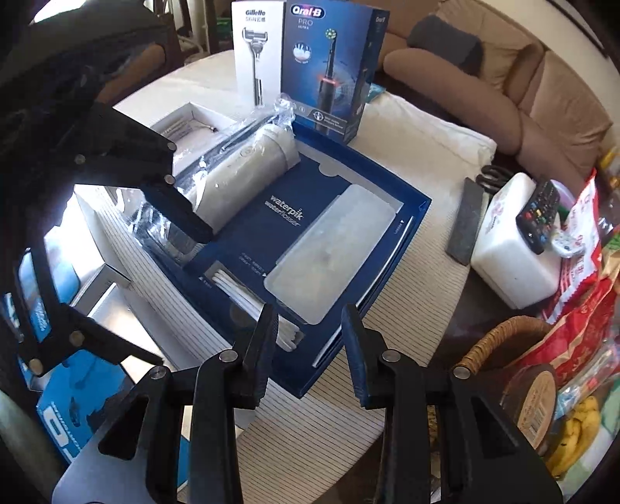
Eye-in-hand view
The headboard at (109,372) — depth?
Can't see any headboard.
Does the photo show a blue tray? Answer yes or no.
Yes.
